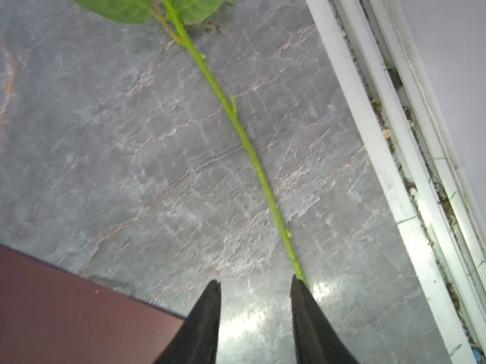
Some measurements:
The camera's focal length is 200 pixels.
Q: Relative to the gripper's current aim, how far over and up or down is the green stem located at <186, 41>?
(A) left by 46 millimeters / up by 102 millimeters
(B) right by 46 millimeters / down by 102 millimeters
(C) right by 46 millimeters / up by 102 millimeters
(D) left by 46 millimeters / down by 102 millimeters
A: A
Q: What forward advance puts the fingertips level with the green stem located at <186, 41>?
(A) 106 millimeters
(B) 65 millimeters
(C) 284 millimeters
(D) 173 millimeters
A: A
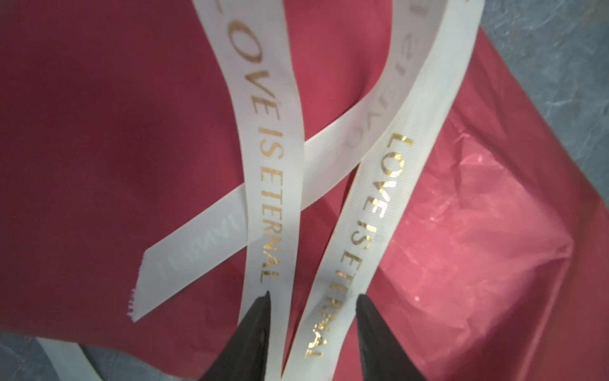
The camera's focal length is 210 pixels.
Q: Relative to the gripper's current aim, how far over and up or down is the cream lettered ribbon located at <390, 168>?
(A) right by 35 millimeters / down by 54 millimeters
(B) left by 35 millimeters / up by 54 millimeters
(C) right by 35 millimeters / up by 54 millimeters
(D) left by 35 millimeters / down by 54 millimeters
A: C
Q: What forward advance puts the fingertips level with the cream lettered ribbon located at <390, 168>?
(A) 22 millimeters
(B) 11 millimeters
A: A
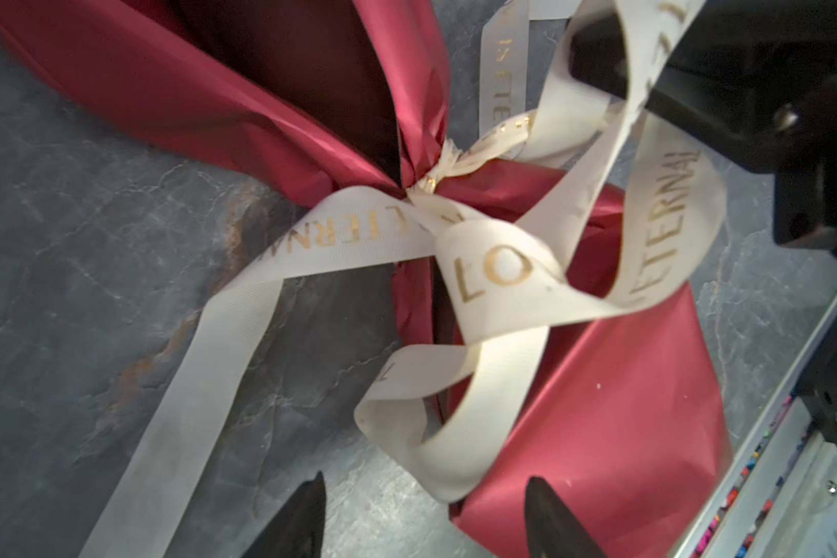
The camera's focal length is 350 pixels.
Q: Relative to the gripper's current aim, how far over and up or down is the cream lettered ribbon located at <501, 262>?
(A) right by 19 millimeters / up by 62 millimeters
(B) right by 19 millimeters / down by 62 millimeters
A: A
Q: What forward advance puts the fingertips level with the cream lettered ribbon located at <501, 262>?
A: 9 millimeters.
